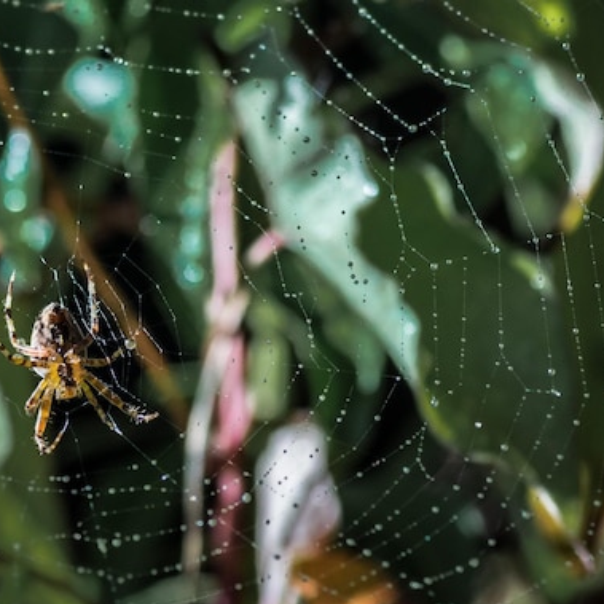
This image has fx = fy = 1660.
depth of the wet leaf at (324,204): 18.5 centimetres
